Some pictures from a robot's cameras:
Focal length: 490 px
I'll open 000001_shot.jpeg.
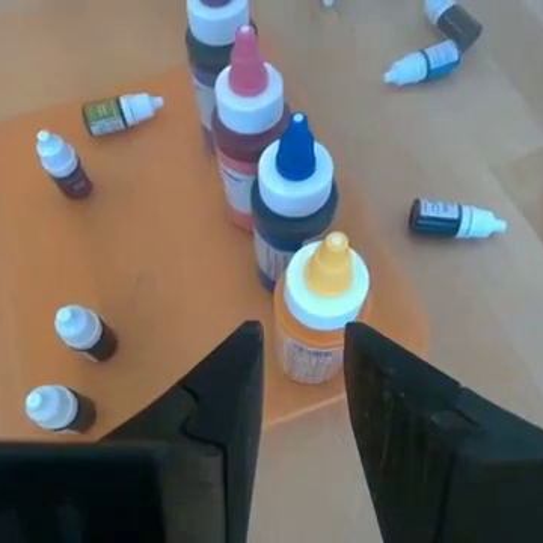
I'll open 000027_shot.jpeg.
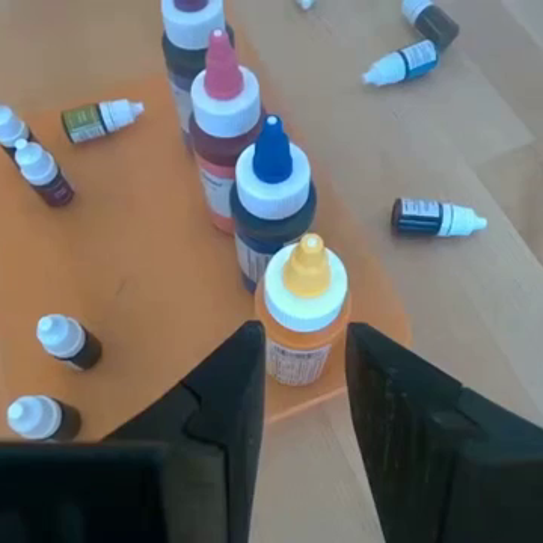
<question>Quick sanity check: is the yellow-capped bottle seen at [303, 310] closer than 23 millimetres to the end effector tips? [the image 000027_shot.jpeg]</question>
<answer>nope</answer>
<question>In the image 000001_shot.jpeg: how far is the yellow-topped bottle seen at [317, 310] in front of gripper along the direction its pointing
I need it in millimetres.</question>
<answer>47</answer>
